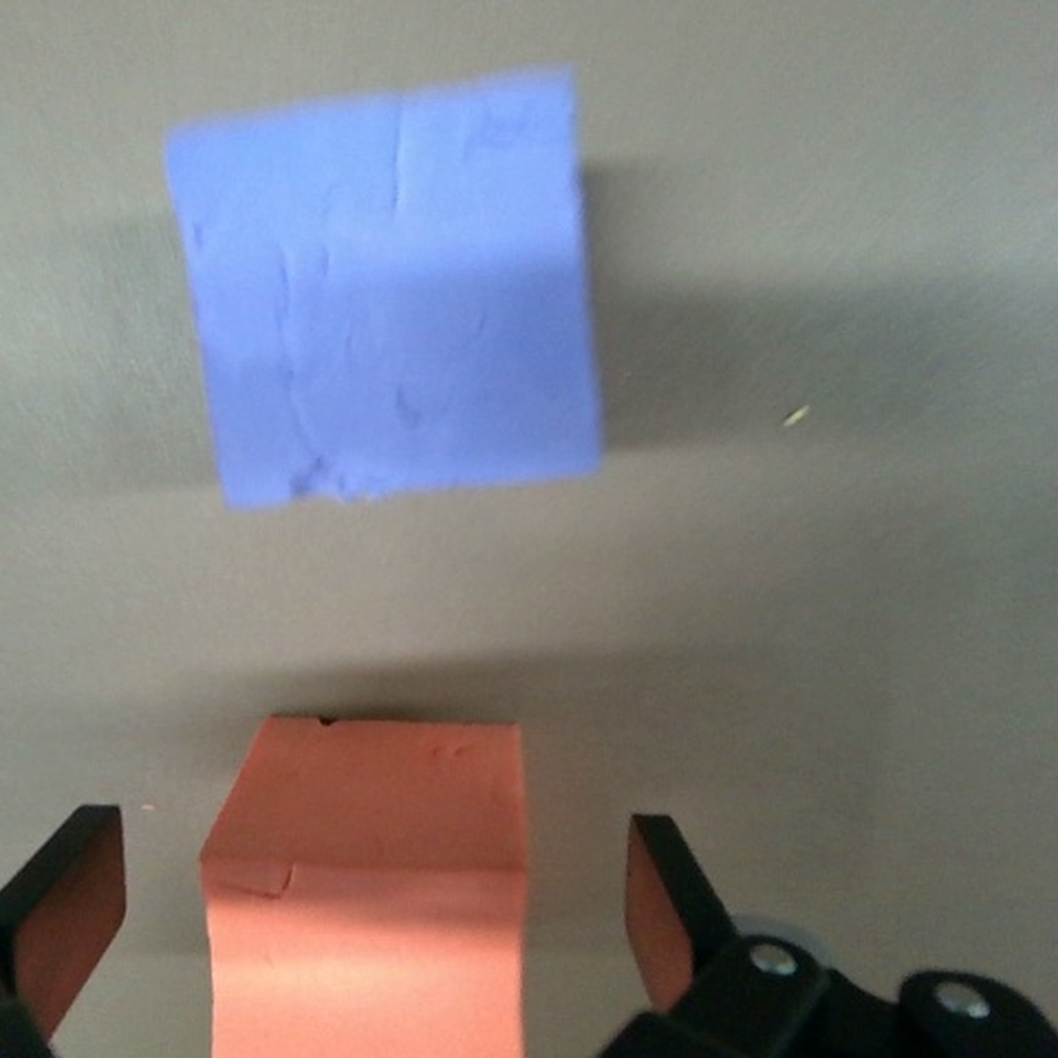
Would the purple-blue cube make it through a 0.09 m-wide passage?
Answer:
yep
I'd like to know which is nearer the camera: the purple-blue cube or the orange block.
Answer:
the purple-blue cube
